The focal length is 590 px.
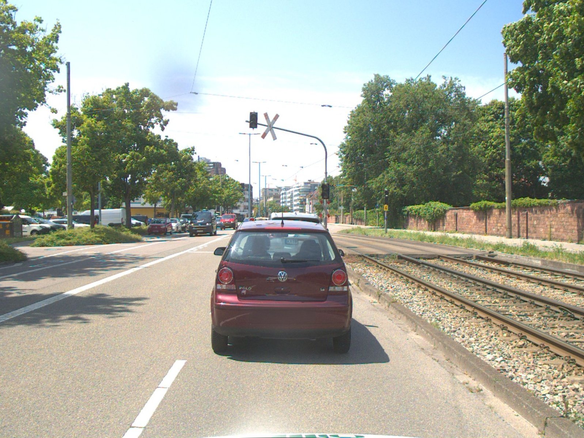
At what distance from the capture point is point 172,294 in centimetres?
1170

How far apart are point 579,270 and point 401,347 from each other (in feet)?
39.4

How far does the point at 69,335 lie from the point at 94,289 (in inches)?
186

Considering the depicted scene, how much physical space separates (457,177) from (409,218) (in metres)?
7.75

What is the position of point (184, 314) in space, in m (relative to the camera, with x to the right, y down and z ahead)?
(-1.70, 1.43, 9.30)

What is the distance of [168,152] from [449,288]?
3838 cm

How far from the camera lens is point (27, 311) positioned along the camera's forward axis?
361 inches

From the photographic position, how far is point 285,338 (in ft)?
20.1

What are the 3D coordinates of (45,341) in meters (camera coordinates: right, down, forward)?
(-3.01, 1.42, 7.17)

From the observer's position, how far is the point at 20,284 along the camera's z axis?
13524mm

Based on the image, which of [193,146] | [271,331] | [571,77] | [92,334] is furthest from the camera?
[193,146]

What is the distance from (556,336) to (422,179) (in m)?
60.1

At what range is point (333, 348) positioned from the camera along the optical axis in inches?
263

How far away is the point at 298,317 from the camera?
6.27 m

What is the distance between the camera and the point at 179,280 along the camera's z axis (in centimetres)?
1415

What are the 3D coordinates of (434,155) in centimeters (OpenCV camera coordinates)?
(1598, -676, 6631)

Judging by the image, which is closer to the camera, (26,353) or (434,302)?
(26,353)

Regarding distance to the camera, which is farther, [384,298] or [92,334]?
[384,298]

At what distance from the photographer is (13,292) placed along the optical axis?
38.5 feet

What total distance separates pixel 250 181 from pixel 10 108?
1761 inches

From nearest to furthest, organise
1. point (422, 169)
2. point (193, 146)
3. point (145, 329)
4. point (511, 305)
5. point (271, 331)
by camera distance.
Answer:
point (271, 331)
point (145, 329)
point (511, 305)
point (422, 169)
point (193, 146)

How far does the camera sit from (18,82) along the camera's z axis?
794 inches
